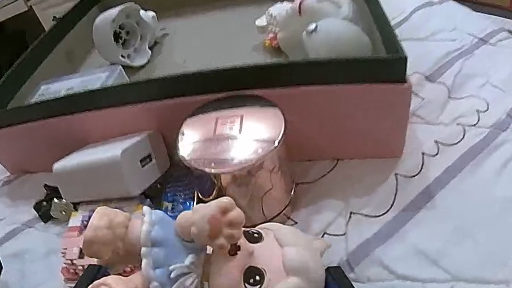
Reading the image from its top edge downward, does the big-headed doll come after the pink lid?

Yes

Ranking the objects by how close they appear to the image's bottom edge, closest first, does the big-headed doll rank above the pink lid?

Yes

